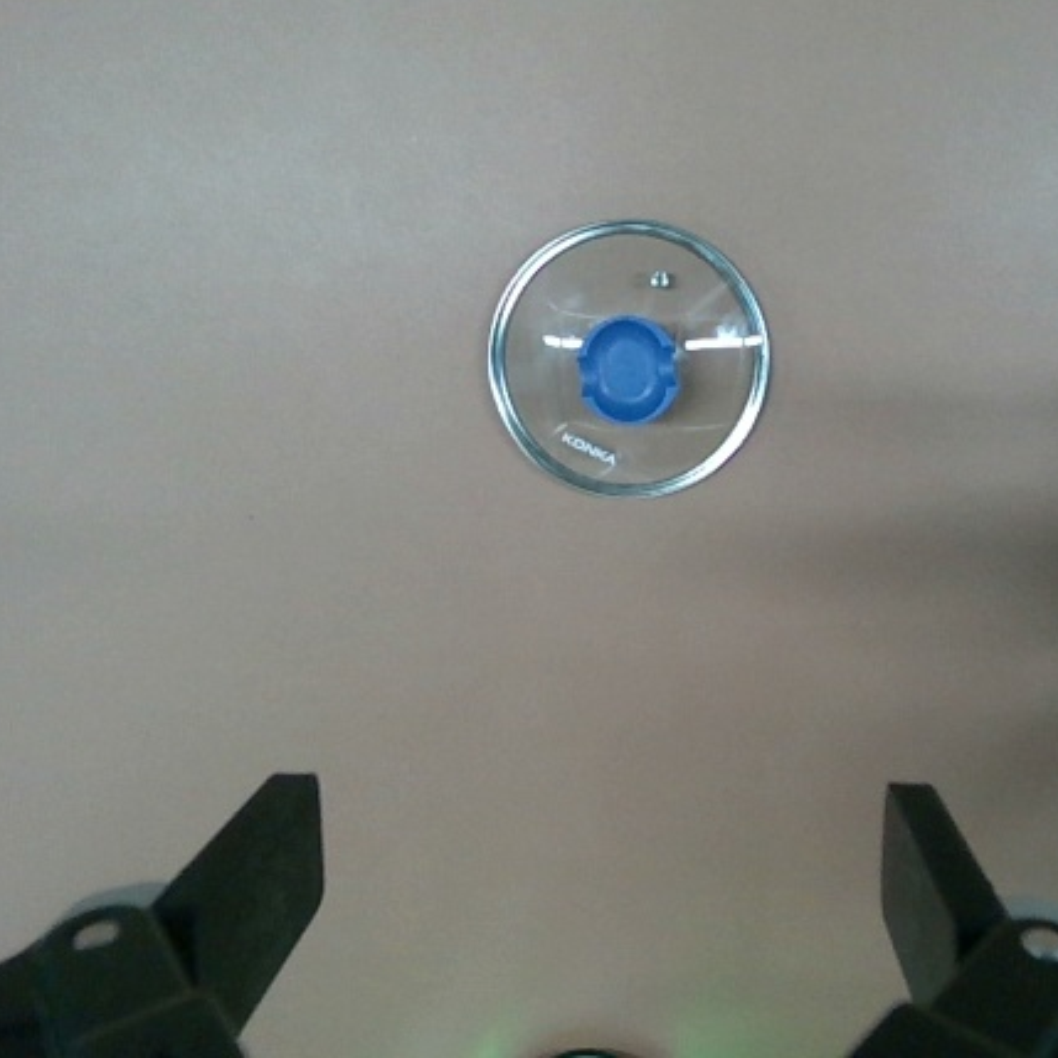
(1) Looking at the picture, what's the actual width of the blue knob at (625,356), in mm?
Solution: 55 millimetres wide.
